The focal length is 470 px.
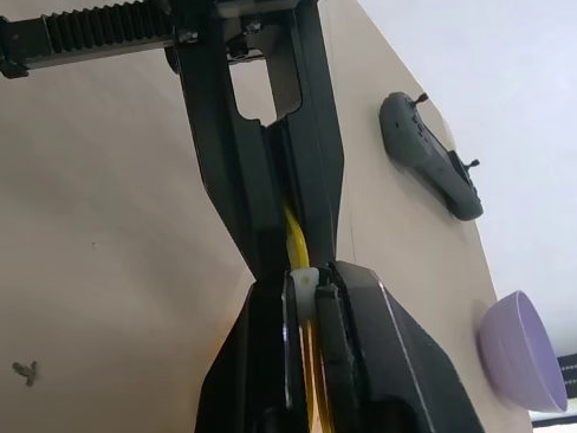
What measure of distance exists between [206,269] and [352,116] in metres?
0.280

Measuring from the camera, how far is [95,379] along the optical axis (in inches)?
5.22

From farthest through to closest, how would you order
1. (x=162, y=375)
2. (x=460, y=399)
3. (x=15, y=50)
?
(x=162, y=375), (x=15, y=50), (x=460, y=399)

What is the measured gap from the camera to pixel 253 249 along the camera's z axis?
4.25 inches

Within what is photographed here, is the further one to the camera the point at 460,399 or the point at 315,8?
the point at 315,8

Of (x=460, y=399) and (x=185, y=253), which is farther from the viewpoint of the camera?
(x=185, y=253)

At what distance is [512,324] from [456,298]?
0.176ft

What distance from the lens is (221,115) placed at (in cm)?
10.8

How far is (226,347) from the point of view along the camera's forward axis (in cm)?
7.1

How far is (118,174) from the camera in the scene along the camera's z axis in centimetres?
16.9

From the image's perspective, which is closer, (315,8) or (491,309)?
(315,8)

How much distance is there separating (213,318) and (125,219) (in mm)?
51

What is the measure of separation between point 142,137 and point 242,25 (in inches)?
3.45

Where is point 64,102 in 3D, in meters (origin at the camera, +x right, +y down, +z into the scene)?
(-0.078, -0.040, 0.161)

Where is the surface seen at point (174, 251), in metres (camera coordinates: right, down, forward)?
(-0.044, 0.014, 0.178)

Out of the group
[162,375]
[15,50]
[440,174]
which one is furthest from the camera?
[440,174]

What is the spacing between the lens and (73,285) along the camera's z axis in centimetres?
13.8

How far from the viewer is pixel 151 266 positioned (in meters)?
0.166

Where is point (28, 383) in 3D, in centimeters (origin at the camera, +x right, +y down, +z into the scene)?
(-6.9, 4.4, 11.7)

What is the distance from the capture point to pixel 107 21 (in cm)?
11.1

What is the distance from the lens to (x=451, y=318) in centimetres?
42.1

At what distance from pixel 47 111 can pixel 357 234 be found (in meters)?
0.221
